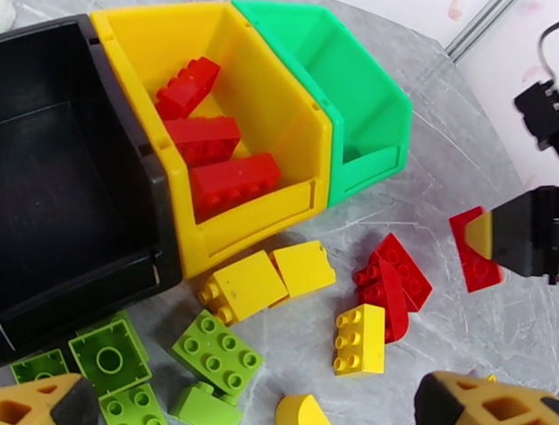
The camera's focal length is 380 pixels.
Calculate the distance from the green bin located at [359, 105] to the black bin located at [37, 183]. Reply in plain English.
It's about 11 in.
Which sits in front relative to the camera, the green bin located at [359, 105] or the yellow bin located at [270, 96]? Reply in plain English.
the yellow bin
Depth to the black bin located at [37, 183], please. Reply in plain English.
Maybe 8 in.
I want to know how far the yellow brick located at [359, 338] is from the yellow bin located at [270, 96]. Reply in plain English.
Estimated: 7 in.
